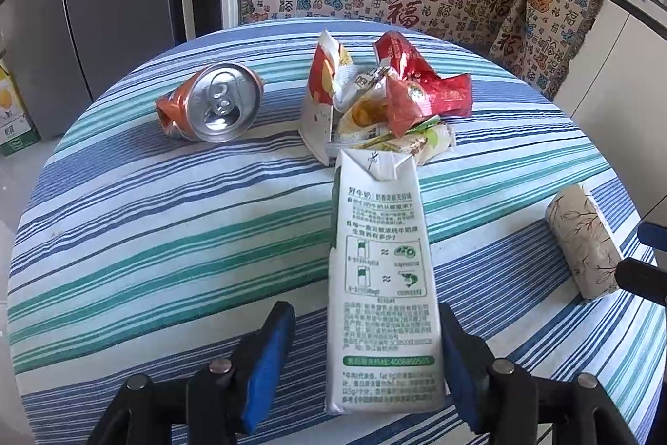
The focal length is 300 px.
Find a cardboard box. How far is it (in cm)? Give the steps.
Position in the image: (383, 309)
Edge pixels: (329, 282), (434, 282)
Apparent size = 434 - 329 = 105 px
Physical size: about 3.8 cm
Depth = focal length * physical size / apparent size = 300 * 3.8 / 105 = 10.9 cm
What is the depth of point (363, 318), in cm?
9.7
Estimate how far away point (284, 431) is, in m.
0.111
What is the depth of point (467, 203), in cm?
20.9
